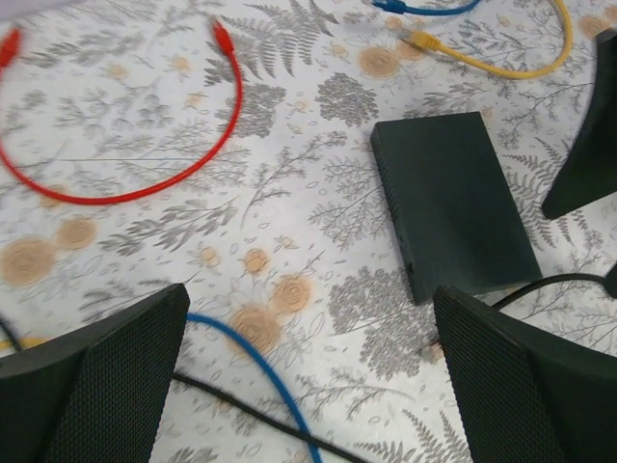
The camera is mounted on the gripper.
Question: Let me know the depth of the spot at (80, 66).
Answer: 0.387 meters.

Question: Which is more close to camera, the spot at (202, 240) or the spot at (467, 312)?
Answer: The spot at (467, 312).

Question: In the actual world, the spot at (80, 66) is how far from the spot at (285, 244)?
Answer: 0.257 meters.

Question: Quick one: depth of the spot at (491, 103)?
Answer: 0.408 meters.

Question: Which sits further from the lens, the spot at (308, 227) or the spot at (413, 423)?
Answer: The spot at (308, 227).

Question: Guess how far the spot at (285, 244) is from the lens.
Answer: 0.340 meters.

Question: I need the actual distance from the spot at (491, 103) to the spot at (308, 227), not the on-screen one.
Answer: 0.229 meters.

